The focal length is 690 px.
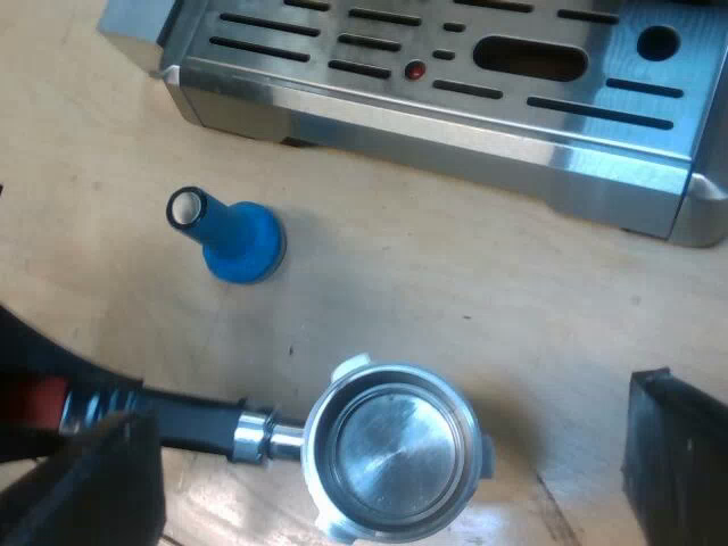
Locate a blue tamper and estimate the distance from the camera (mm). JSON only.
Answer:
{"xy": [233, 239], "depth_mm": 390}

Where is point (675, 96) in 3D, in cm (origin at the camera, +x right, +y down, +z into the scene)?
(13.6, -8.6, 31.7)

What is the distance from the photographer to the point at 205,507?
0.39 m

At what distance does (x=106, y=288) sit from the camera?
1.484 feet

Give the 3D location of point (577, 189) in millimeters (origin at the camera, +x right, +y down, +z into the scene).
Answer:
(98, -46, 336)

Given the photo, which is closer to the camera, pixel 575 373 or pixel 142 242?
pixel 575 373

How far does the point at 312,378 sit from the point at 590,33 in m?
0.23

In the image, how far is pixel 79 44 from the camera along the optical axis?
1.696ft

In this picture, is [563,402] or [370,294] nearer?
[563,402]

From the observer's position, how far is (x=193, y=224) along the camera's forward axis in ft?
1.18

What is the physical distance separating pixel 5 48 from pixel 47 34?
0.04 meters

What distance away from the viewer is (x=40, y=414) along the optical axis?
26.9 cm

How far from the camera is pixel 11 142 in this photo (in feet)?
1.68

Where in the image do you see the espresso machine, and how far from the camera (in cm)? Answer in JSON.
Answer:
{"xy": [455, 108], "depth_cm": 34.6}

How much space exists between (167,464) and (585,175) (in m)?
0.28

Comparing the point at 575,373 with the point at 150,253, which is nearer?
the point at 575,373

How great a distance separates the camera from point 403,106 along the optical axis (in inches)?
13.99

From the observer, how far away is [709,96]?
309 mm

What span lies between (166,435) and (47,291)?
0.824ft

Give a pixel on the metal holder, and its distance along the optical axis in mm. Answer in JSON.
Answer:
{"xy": [393, 449], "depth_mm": 249}
